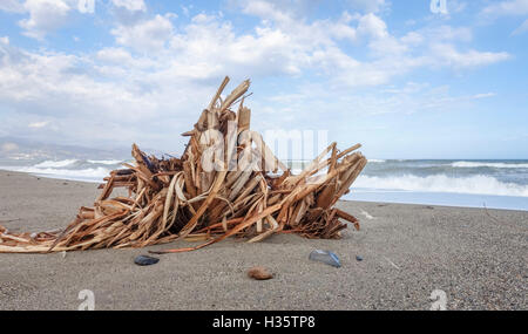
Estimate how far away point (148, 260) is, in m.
1.545
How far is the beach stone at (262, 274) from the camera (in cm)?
139.0
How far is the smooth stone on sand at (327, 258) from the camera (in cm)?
161.3
